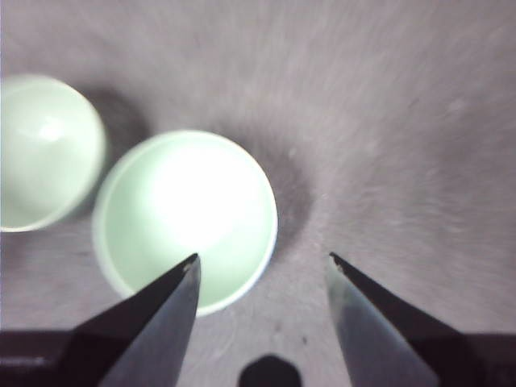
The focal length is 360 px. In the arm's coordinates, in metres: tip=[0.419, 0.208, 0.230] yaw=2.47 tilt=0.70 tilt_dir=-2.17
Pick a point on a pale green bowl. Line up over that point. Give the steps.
Pale green bowl: pixel (187, 193)
Spot straight below the gripper: (277, 302)
Error right in the image ≈ -0.080 m
Error up in the image ≈ 0.092 m
Image right, in the arm's axes = (cos(yaw), sin(yaw)) = (cos(2.47), sin(2.47)) = (-0.783, 0.622)
Image up, in the arm's axes = (-sin(yaw), cos(yaw)) = (-0.622, -0.783)
Move = error right × image right + error up × image up = -0.080 × (-0.783, 0.622) + 0.092 × (-0.622, -0.783) = (0.005, -0.122) m
New position = tip + move = (0.419, 0.208) + (0.005, -0.122) = (0.424, 0.086) m
Length of the move = √(0.005² + (-0.122)²) = 0.122 m
Lined up before moving (within 0.02 m)? 0.122 ≥ 0.02, so no
